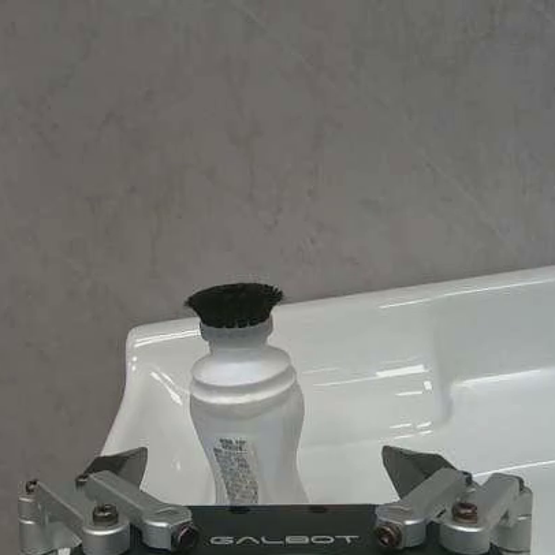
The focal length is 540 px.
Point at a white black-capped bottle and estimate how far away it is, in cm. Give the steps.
Position in the image: (242, 410)
Opposite edges: (188, 395), (300, 392)
Apparent span = √((300 - 188)² + (395 - 392)²) = 112 px
Actual span ≈ 4.1 cm
Distance = focal length × actual span / apparent span = 540 × 4.1 / 112 = 19.8 cm
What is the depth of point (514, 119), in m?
0.346
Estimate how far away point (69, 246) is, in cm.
38.9
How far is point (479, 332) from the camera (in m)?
0.372
